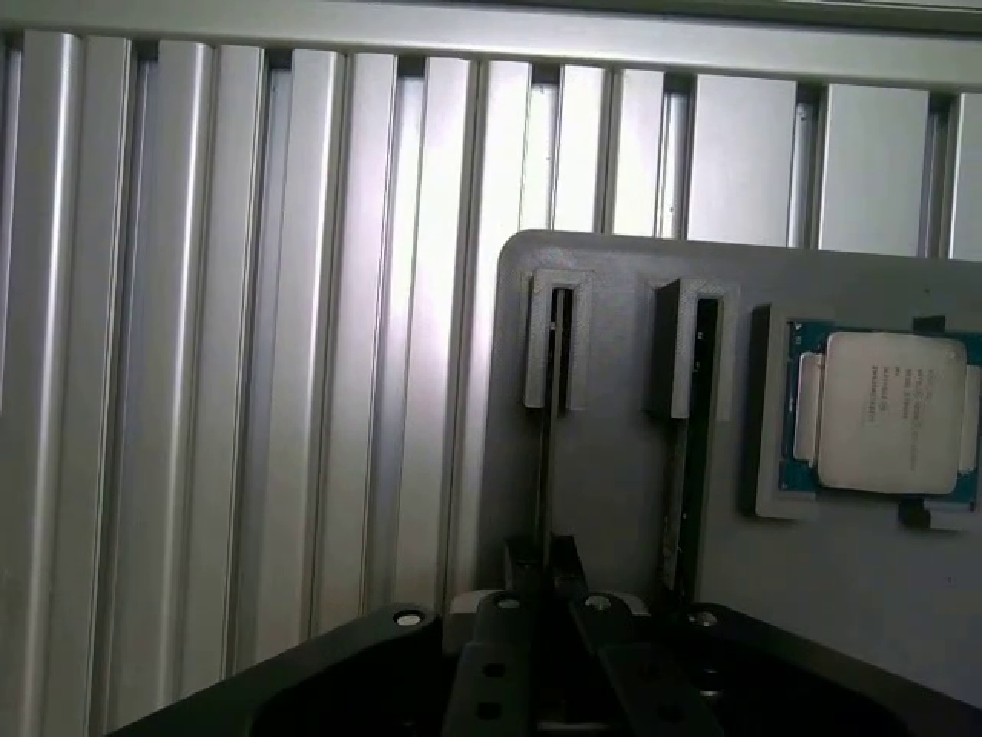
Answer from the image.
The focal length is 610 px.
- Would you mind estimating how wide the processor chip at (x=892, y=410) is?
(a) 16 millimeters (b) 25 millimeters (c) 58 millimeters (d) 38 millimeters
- d
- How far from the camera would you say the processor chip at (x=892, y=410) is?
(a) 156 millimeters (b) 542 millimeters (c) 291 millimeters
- a
